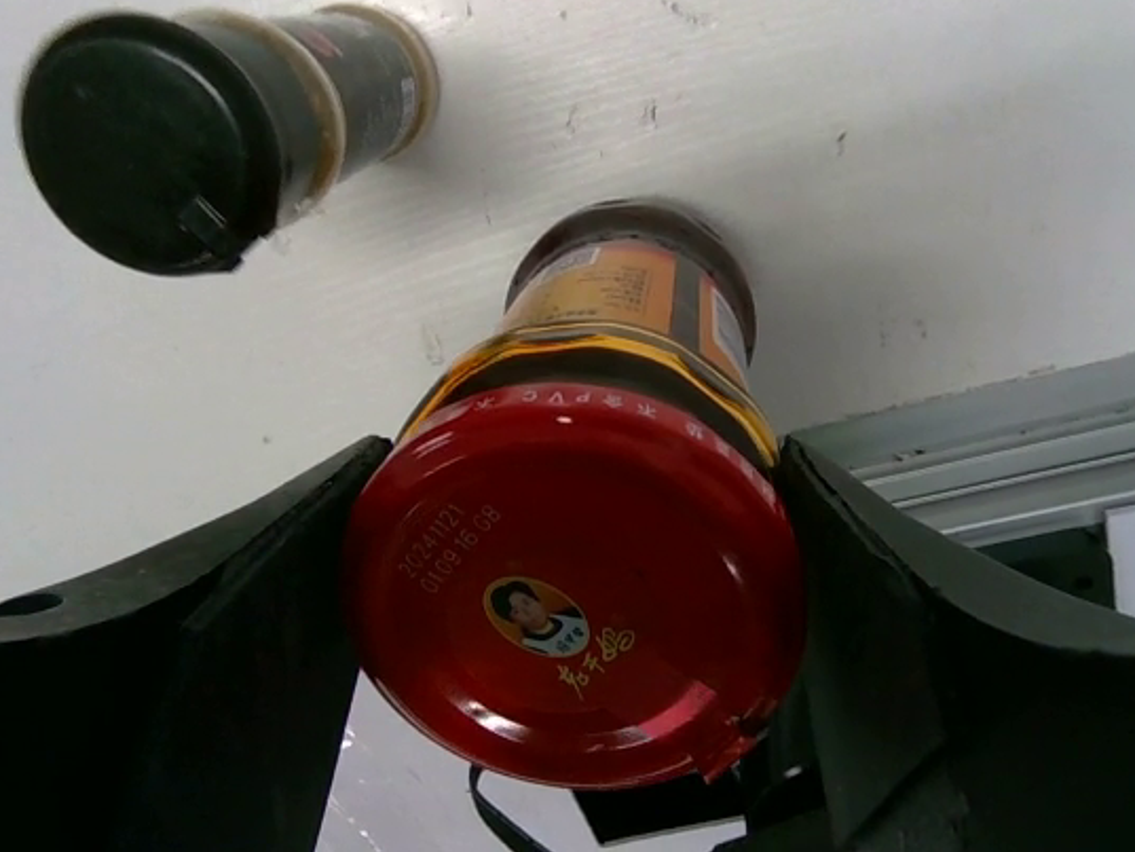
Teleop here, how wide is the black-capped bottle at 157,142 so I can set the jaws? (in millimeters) Approximately 43 mm
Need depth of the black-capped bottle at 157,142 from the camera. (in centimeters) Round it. Approximately 13 cm
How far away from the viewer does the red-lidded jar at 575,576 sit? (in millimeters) Approximately 111 mm
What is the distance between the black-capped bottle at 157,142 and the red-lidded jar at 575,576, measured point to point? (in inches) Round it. Approximately 4 in
